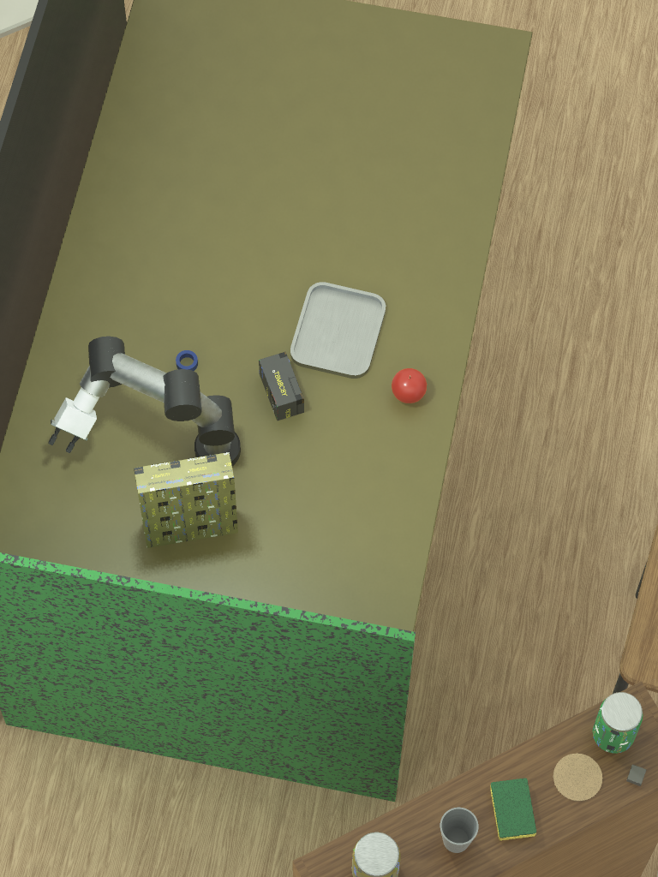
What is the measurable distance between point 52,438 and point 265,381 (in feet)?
1.595

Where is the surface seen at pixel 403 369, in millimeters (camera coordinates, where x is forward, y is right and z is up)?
(4910, 164, 151)

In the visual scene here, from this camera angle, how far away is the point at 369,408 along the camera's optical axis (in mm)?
4933

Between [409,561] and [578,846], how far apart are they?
0.741m

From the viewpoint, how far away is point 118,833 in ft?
17.817

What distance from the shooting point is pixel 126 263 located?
5.090 meters

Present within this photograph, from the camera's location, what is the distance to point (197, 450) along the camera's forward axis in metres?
4.847

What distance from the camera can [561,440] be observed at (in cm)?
590.2

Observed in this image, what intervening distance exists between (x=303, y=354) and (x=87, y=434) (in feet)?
1.770

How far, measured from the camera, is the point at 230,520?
4.734 m

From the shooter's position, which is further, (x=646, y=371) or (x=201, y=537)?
(x=646, y=371)

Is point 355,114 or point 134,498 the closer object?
point 134,498

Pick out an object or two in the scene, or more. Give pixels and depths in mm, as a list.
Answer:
- tray (337, 330): 5015 mm

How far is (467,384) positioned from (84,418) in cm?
152.0

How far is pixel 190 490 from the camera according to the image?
4563 millimetres

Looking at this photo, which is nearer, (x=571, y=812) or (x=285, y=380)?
(x=571, y=812)

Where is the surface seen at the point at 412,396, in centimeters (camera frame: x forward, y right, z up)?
(488.8, 18.2, 9.2)

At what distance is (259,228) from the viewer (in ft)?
16.841
